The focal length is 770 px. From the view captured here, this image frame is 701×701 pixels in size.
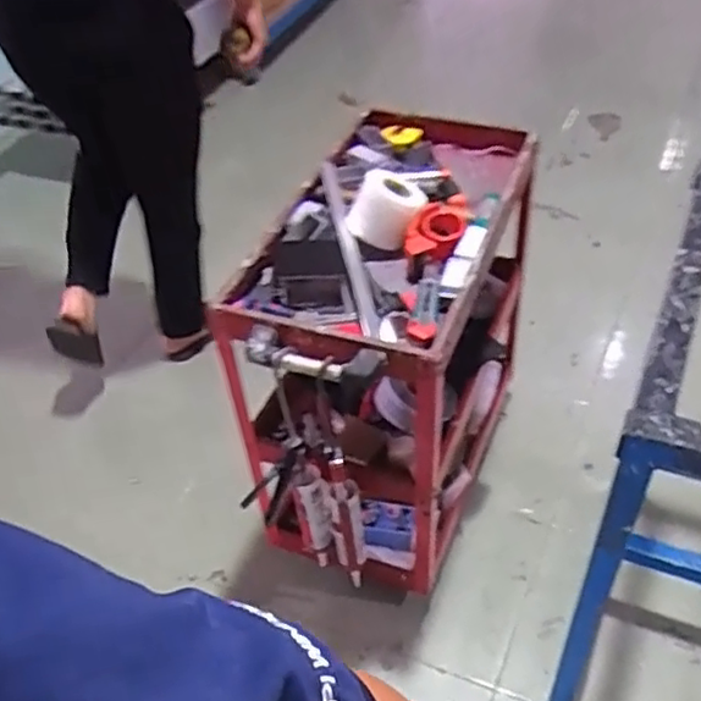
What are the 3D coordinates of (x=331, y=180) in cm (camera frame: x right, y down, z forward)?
(-3.2, -31.0, 146.0)

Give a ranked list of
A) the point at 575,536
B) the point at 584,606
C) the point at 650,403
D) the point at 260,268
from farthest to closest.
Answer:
the point at 575,536 → the point at 260,268 → the point at 584,606 → the point at 650,403

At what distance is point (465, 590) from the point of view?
1.613 meters

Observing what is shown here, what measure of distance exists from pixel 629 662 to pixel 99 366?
160.5 centimetres

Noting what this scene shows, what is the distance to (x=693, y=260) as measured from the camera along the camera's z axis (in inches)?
39.62

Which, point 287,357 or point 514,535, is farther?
point 514,535

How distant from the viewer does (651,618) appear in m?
1.475

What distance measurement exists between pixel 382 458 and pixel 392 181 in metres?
0.476

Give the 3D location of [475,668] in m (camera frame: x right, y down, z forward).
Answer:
(0.248, 0.630, 1.455)

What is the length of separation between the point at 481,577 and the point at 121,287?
150.7 cm

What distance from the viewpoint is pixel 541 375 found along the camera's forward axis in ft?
6.642

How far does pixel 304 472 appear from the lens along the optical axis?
127.2 centimetres

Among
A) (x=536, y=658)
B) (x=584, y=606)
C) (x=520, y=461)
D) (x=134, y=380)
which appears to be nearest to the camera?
(x=584, y=606)

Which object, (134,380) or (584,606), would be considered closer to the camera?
(584,606)

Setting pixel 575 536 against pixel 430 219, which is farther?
pixel 575 536

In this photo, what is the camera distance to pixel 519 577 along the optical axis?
1.589 meters

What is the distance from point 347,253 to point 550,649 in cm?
86.7

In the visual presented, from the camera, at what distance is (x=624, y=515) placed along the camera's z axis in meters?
0.882

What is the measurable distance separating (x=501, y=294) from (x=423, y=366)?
2.196 feet

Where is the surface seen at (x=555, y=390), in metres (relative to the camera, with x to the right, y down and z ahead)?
(0.539, 0.105, 1.991)

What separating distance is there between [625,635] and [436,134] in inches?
42.23

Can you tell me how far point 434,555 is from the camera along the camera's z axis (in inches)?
60.24

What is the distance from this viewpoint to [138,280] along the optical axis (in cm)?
248.3
